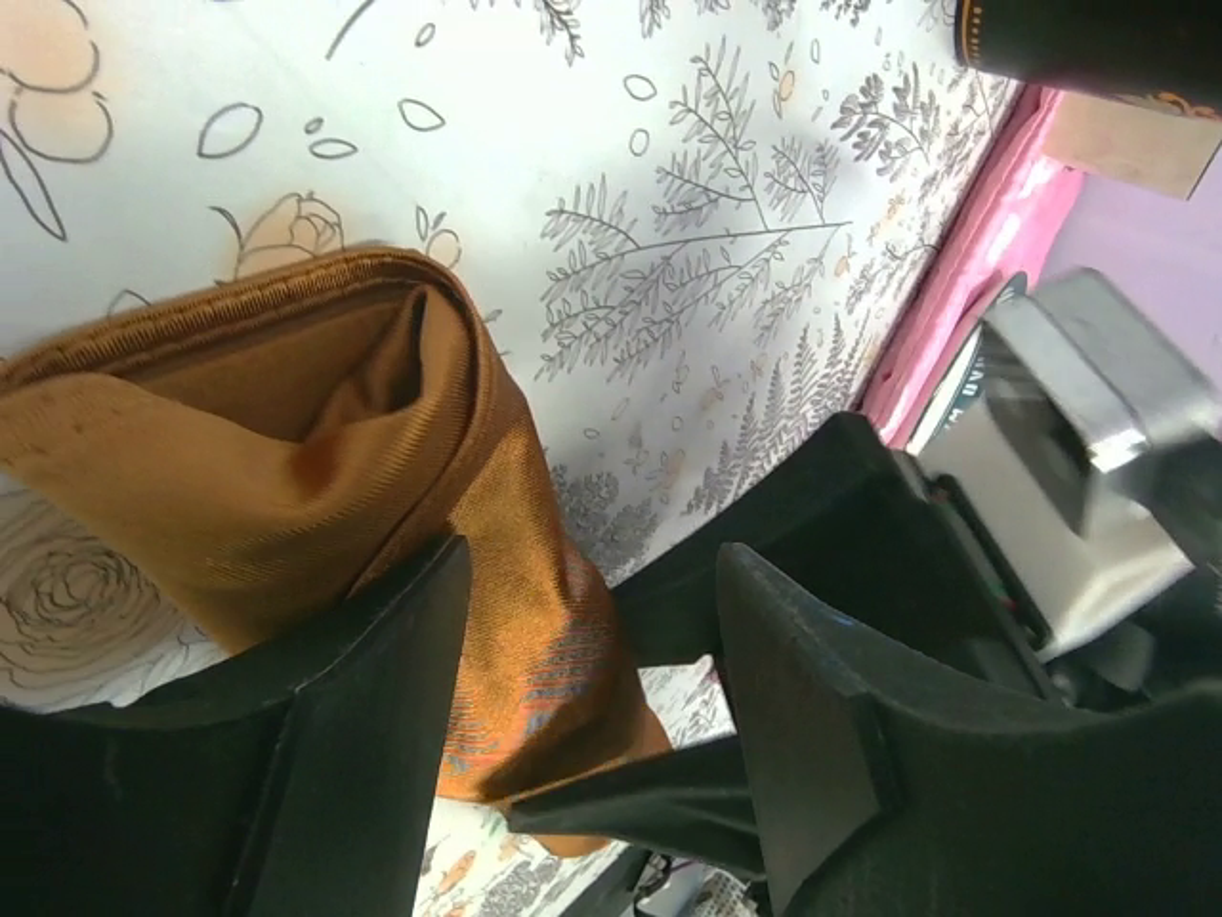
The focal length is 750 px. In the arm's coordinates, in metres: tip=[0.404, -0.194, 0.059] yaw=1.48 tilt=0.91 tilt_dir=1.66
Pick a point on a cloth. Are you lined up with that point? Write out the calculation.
Cloth: pixel (264, 438)
Spot straight below the gripper: (533, 521)
Offset right in the image ~ -0.040 m
Offset up in the image ~ 0.042 m
Image right, in the arm's axes = (cos(yaw), sin(yaw)) = (cos(1.48), sin(1.48)) = (0.091, 0.996)
Image up, in the arm's axes = (-sin(yaw), cos(yaw)) = (-0.996, 0.091)
Move = offset right * image right + offset up * image up = -0.040 * (0.091, 0.996) + 0.042 * (-0.996, 0.091) = (-0.045, -0.036) m
Goal = tip + move = (0.404, -0.194) + (-0.045, -0.036) = (0.359, -0.230) m
Distance to move = sqrt((-0.045)**2 + (-0.036)**2) = 0.058 m
Lined up (within 0.02 m)? 0.058 >= 0.02, so no
